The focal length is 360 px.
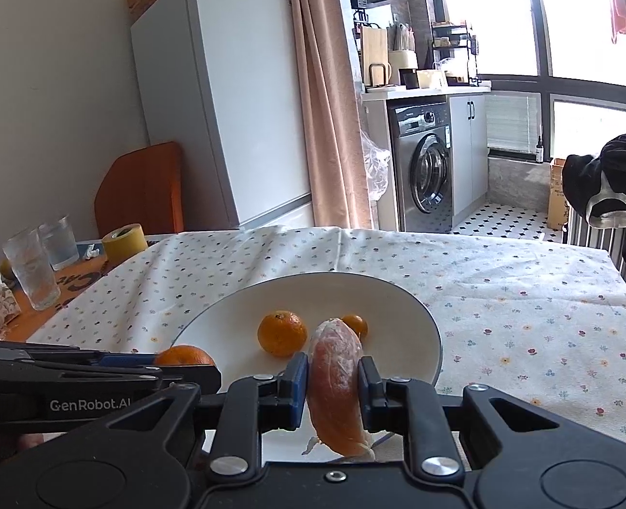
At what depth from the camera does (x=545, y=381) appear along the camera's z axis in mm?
213

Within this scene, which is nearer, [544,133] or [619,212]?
[619,212]

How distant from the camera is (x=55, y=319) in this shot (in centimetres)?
41.0

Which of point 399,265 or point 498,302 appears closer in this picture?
point 498,302

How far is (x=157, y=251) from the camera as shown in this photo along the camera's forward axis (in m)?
0.569

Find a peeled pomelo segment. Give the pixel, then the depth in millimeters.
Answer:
(336, 387), 116 millimeters

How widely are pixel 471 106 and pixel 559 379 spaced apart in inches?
93.53

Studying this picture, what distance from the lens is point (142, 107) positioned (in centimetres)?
128.0

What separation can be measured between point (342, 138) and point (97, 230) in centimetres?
102.3

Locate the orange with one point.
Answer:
[184, 356]

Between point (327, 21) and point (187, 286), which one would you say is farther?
point (327, 21)

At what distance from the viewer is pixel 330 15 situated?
1097 millimetres

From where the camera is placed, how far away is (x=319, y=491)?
0.160 ft

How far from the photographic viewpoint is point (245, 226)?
1127 mm

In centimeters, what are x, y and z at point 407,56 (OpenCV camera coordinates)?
(54.6, -120.1, 187.9)

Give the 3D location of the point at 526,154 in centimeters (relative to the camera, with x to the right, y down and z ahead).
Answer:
(161.0, -78.7, 232.3)

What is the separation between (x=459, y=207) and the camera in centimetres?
221.0

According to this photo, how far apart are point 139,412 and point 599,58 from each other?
2.838 metres

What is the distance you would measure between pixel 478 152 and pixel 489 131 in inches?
13.50
